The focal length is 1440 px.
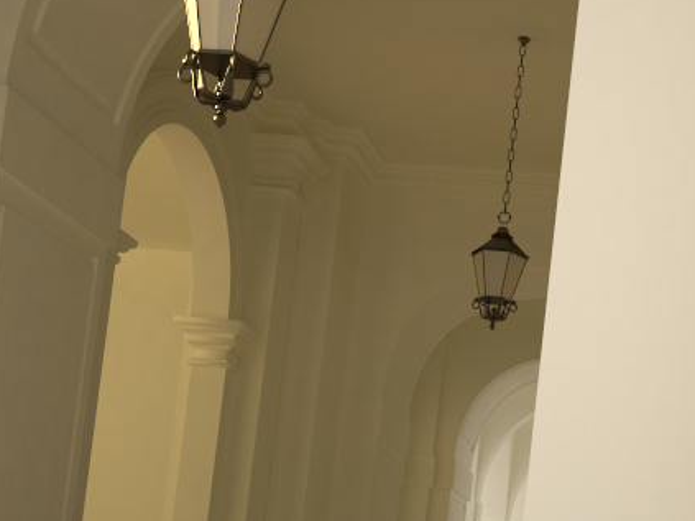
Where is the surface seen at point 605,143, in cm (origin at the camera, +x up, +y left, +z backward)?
(20, -44, -251)

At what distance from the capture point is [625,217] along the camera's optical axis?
2469 mm

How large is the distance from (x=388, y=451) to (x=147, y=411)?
607cm

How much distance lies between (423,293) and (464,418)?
4.55m

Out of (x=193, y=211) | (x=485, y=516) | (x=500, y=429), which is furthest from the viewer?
(x=485, y=516)

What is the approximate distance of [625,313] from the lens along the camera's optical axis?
7.94 feet

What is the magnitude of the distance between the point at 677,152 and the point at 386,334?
1377cm

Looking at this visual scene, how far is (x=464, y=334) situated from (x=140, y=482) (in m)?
5.18

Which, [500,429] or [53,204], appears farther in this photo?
[500,429]

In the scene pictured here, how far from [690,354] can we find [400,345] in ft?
45.9

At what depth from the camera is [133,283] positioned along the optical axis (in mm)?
22124

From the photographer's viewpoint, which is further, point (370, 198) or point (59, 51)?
point (370, 198)

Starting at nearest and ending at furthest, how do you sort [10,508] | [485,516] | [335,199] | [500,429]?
[10,508] < [335,199] < [500,429] < [485,516]

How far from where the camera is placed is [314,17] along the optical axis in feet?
43.3

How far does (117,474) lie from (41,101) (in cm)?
1356

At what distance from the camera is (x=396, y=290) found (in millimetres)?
16332

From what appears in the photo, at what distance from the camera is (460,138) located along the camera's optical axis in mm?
15467

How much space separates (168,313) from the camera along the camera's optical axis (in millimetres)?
21863

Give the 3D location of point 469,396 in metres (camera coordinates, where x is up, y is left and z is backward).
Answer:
(-1.89, -1.69, -20.41)

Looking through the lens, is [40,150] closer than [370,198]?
Yes

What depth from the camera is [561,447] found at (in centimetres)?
238

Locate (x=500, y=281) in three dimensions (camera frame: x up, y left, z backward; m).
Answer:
(-0.17, -1.27, -12.20)

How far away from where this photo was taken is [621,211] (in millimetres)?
2473
